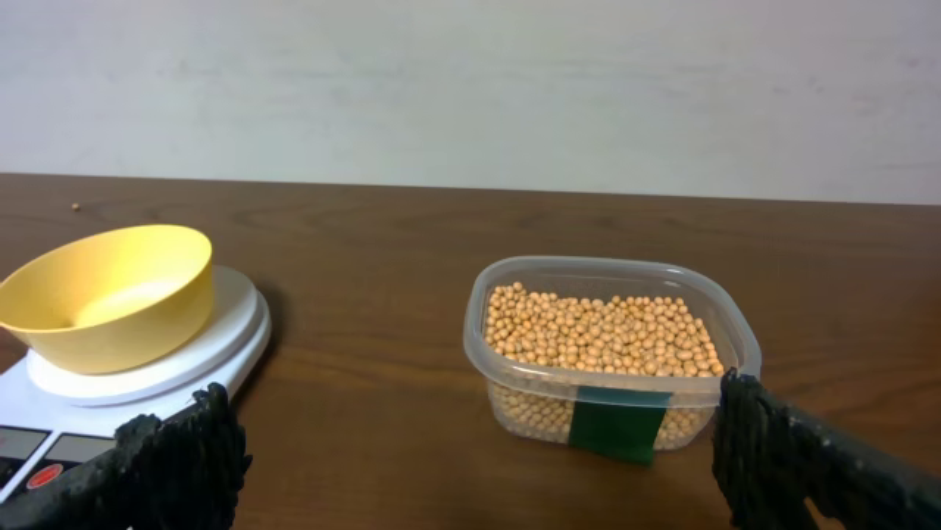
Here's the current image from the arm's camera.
how much left or right till im lined up with the pale yellow bowl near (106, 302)
I need it in cm. Tell me briefly.
About 25.8 cm left, I think.
Relative to my fingertips, how far to the side is the scale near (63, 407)? I need it in cm. Tell me briefly.
Looks like 24.4 cm left.
Does the TCP fall short of the pale yellow bowl after 40 cm along its heading? Reply YES or NO.
NO
If the gripper moves 10 cm in the direction it points, is it still short of the scale, or not? Reply YES or NO.
YES
